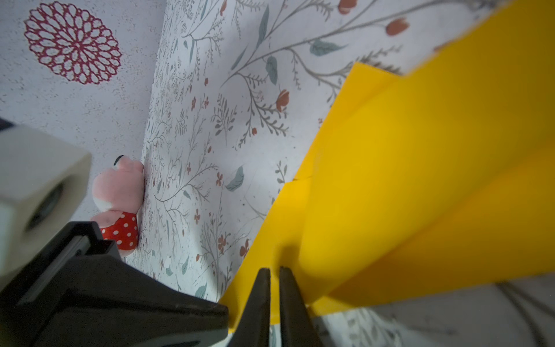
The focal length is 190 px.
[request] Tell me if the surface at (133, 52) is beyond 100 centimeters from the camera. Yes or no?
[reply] no
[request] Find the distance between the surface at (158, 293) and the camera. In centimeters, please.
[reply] 10.4 centimeters
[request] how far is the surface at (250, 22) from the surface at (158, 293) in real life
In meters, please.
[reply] 0.189 meters
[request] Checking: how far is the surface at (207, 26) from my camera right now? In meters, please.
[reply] 0.240 meters
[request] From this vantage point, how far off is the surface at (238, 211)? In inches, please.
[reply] 5.5 inches
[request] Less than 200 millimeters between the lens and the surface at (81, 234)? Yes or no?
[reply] yes
